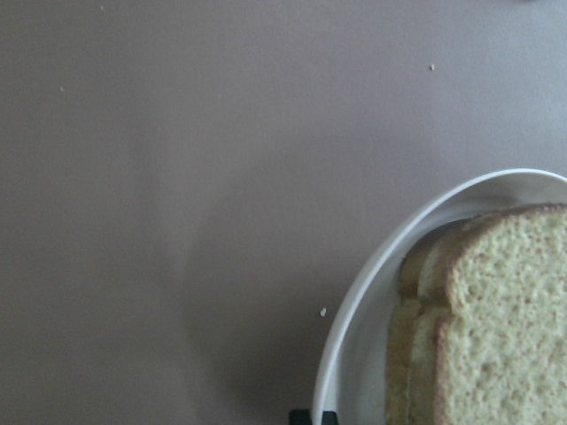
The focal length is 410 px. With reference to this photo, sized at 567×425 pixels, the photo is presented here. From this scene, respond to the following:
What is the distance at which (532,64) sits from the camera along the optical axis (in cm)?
28.0

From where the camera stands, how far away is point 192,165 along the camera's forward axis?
0.643ft

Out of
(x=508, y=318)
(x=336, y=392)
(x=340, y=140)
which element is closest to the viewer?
(x=508, y=318)

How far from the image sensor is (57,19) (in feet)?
0.57

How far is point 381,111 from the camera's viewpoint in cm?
23.5

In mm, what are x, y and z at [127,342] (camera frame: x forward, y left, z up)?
(186, 71, -57)

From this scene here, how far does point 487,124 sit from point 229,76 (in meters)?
0.17

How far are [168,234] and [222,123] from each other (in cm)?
5.9

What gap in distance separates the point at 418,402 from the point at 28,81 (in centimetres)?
19.9

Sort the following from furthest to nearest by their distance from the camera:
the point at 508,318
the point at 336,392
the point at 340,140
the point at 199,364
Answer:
the point at 340,140
the point at 199,364
the point at 336,392
the point at 508,318

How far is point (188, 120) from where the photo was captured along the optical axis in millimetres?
195

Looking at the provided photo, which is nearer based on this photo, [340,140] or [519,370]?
[519,370]

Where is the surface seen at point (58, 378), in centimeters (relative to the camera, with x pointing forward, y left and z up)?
(17.6, 9.6, -7.0)

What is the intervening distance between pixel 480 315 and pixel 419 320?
21mm

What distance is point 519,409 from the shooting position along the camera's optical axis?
5.82 inches

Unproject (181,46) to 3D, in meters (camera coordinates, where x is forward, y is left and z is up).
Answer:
(0.194, 0.048, 0.079)

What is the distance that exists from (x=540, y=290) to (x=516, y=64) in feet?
0.61

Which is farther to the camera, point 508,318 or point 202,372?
point 202,372

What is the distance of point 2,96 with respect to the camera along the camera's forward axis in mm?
168

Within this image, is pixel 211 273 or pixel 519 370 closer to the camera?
pixel 519 370

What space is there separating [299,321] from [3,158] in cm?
15.4

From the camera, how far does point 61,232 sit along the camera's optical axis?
176mm

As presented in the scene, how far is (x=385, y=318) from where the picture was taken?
0.557ft
